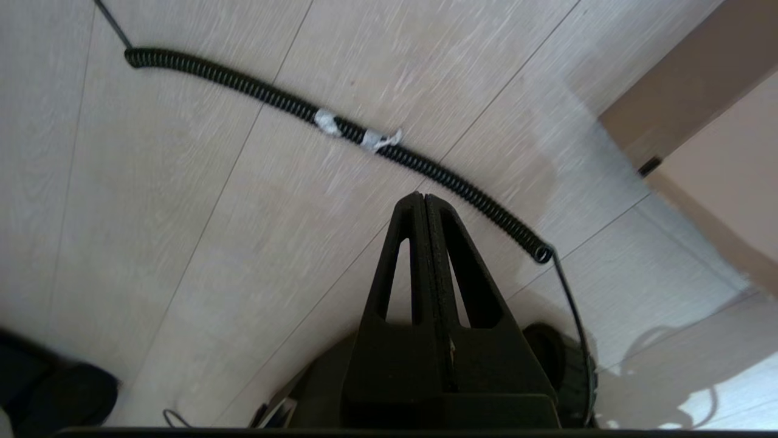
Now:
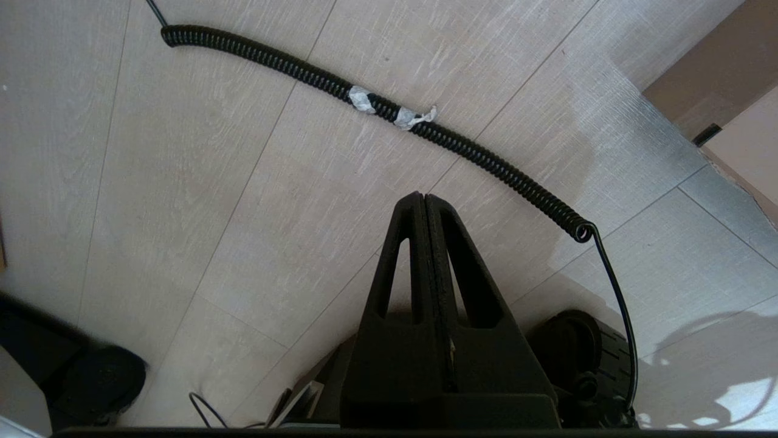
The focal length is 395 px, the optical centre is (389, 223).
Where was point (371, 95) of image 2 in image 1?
[337, 118]
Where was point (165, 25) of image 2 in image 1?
[129, 47]
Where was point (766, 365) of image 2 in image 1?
[722, 372]
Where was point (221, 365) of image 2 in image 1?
[196, 381]
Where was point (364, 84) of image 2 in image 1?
[331, 107]
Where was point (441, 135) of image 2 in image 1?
[407, 157]
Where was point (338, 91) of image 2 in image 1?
[304, 114]
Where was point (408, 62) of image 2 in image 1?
[372, 86]
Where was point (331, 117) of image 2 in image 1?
[299, 138]
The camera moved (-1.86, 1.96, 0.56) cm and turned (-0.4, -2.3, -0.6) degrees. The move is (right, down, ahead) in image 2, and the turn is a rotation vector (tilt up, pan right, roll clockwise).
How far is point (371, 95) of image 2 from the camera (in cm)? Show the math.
Same point in image 1: (337, 118)
Lens distortion: small
With the camera's turn undone = (337, 118) rotated by (0.4, 2.3, 0.6) degrees = (354, 115)
Disparity in y = 115 - 95 = 20 px
Pixels from centre = 115 - 223 = -108 px
Depth = (focal length * move down - pixels from centre * move ahead) / disparity = (395 * 1.96 - (-108) * 0.56) / 20 = (774.2 - (-60.48)) / 20 = 834.68 / 20 = 41.7 cm
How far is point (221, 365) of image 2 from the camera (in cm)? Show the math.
Same point in image 1: (196, 381)
Lens distortion: small
With the camera's turn undone = (196, 381) rotated by (0.4, 2.3, 0.6) degrees = (214, 373)
Disparity in y = 373 - 365 = 8 px, too small to triangulate
Depth by eye ~ 84.5 cm
